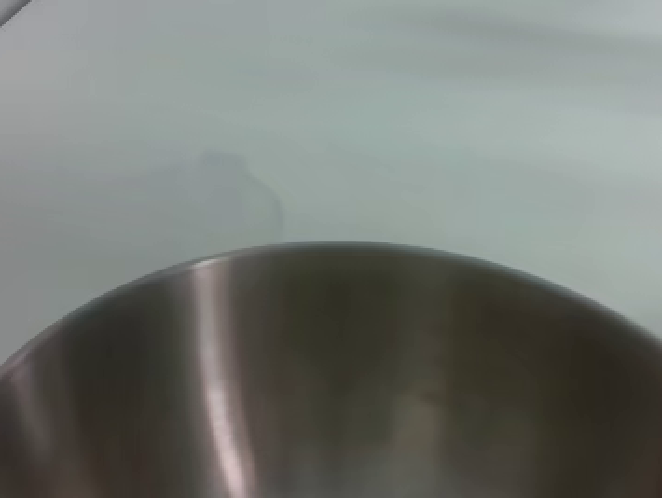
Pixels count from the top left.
How far away from the viewer does the surface at 657,297 sit? Give it in inches. Leave out the unit.
=> 19
How far is the surface at 168,472 from me, looking through this camera? Give it in inches. Leave out the unit.
=> 14
Quick one: depth of the surface at 250,472? Give it in inches. Leave out the unit.
=> 15
Could you estimate how far the surface at 303,375 is from the camera? Give it in inches. Leave out the unit.
=> 15
So which is further, the surface at 250,140 or the surface at 355,318?
=> surface at 250,140
Estimate the camera's range to the surface at 304,407. Give it in inches. Leave out the unit.
=> 15
how far is it the surface at 657,297 to the surface at 355,318
Give it in inches. Leave out the unit.
=> 7
